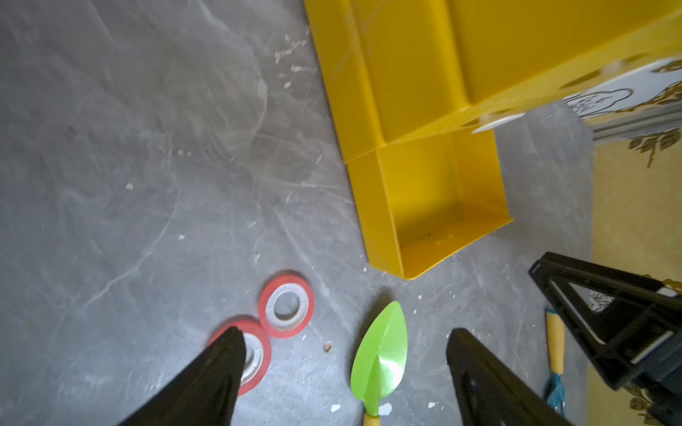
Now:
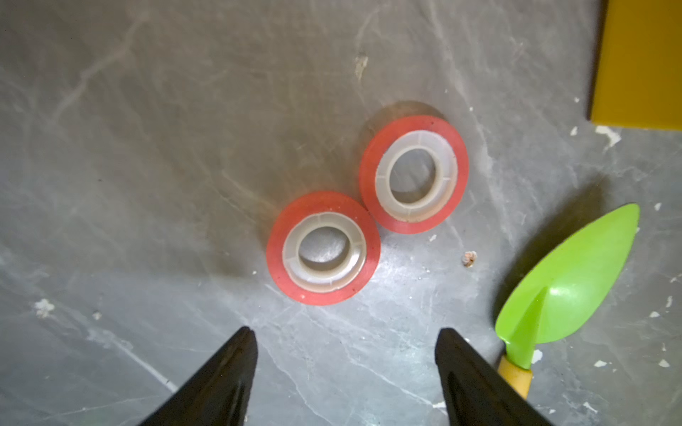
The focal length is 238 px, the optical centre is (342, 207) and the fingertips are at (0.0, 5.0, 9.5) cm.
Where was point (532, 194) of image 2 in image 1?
[354, 302]
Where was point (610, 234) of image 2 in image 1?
[392, 317]
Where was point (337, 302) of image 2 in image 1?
[246, 394]
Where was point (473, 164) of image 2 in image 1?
[318, 293]
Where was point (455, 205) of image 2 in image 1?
[311, 316]
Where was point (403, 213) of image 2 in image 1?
[283, 326]
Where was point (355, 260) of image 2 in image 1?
[257, 361]
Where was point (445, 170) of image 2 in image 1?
[303, 299]
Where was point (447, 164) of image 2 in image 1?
[303, 296]
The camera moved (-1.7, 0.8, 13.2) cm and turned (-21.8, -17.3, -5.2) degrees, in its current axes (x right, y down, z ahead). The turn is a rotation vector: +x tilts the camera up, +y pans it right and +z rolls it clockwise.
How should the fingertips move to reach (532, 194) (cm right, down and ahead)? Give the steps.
Match in image 1: (354, 302)
Lens distortion: small
With the camera's turn undone = (354, 302) rotated by (21.8, 17.3, 5.2) degrees = (422, 213)
Shift in x = 422 − 532 = -110 px
Pixels from centre = 422 − 342 = 80 px
Depth = (focal length × move right − pixels from centre × move ahead) / shift = (238 × (-1.7) − 80 × 13.2) / (-110) = (-404.6 − 1056) / (-110) = -1460.6 / (-110) = 13.3 cm
Right of the camera ≈ 10.7 cm
Down from the camera ≈ -0.6 cm
From the fingertips = (right, down, depth) − fingertips = (10.7, -0.6, 13.3) − (0.0, 5.0, 9.5) = (10.7, -5.6, 3.8) cm
Is that point where the fingertips would close? no
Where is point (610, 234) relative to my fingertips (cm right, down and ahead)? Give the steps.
Match in image 1: (392, 317)
Lens distortion: small
With the camera's turn undone = (392, 317) rotated by (21.8, 17.3, 5.2) degrees = (459, 232)
Shift in x = 459 − 610 = -151 px
Pixels from centre = 459 − 342 = 117 px
Depth = (focal length × move right − pixels from centre × move ahead) / shift = (238 × (-1.7) − 117 × 13.2) / (-151) = (-404.6 − 1544.4) / (-151) = -1949 / (-151) = 12.9 cm
Right of the camera = (x − centre x) × depth / focal length = (610 − 342) × 12.9 / 238 = 14.5 cm
Down from the camera = (y − centre y) × depth / focal length = (234 − 207) × 12.9 / 238 = 1.5 cm
From the fingertips = (right, down, depth) − fingertips = (14.5, 1.5, 12.9) − (0.0, 5.0, 9.5) = (14.5, -3.5, 3.4) cm
Is that point where the fingertips would close? no
